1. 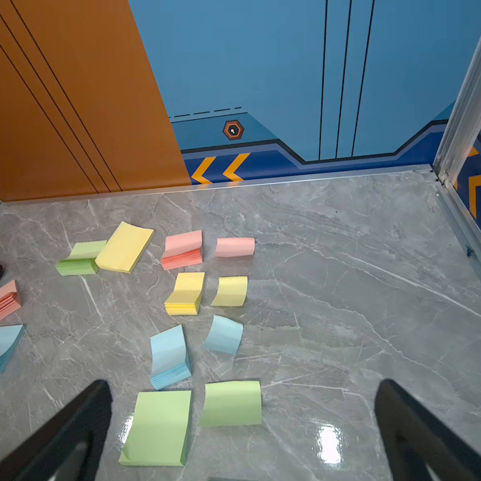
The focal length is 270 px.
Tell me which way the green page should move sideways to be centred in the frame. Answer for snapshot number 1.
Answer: right
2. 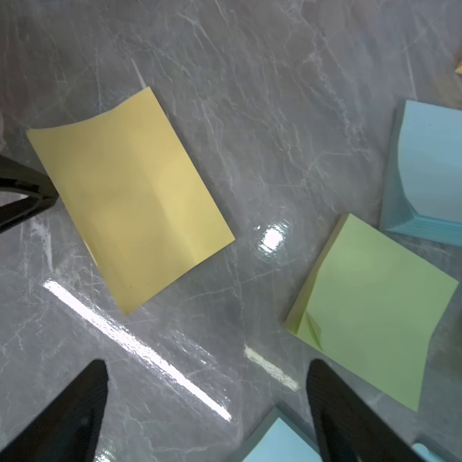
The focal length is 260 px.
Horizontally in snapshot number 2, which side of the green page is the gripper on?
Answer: left
